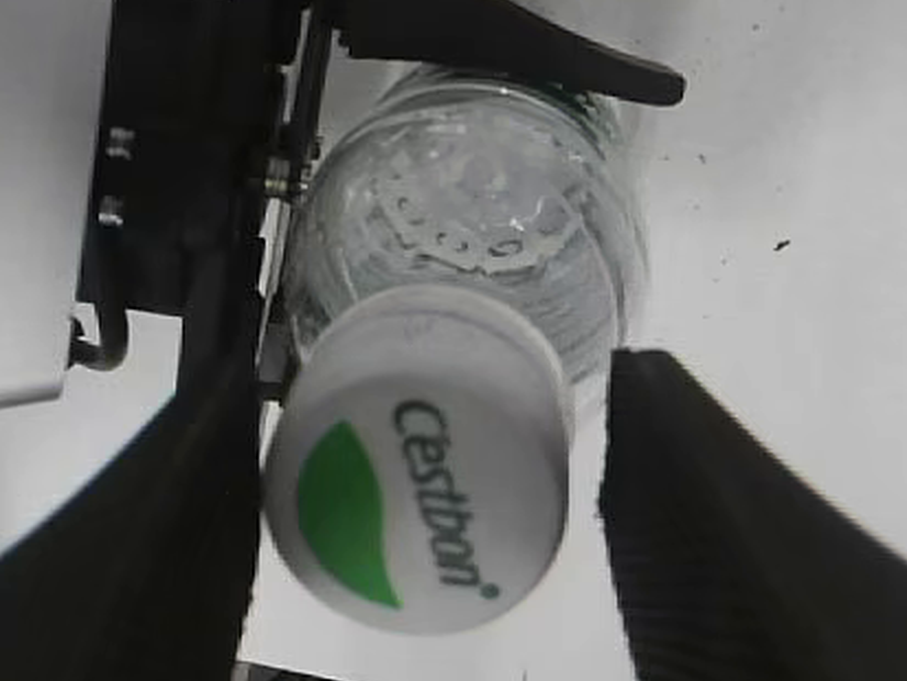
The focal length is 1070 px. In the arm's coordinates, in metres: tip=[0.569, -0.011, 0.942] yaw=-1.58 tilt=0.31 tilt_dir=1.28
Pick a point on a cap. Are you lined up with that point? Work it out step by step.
Cap: at (420, 479)
Going straight down, the gripper lands at: (434, 433)
Error right in the picture ≈ 0.002 m
Error up in the picture ≈ 0.002 m
Picture right, in the arm's axes = (cos(yaw), sin(yaw)) = (cos(-1.58), sin(-1.58)) = (-0.009, -1.000)
Picture up, in the arm's axes = (-sin(yaw), cos(yaw)) = (1.000, -0.009)
Move = error right × picture right + error up × picture up = 0.002 × (-0.009, -1.000) + 0.002 × (1.000, -0.009) = (0.002, -0.002) m
New position = tip + move = (0.569, -0.011) + (0.002, -0.002) = (0.571, -0.013) m
Length of the move = √(0.002² + (-0.002)²) = 0.003 m
Lined up (within 0.02 m)? 0.003 < 0.02, so yes
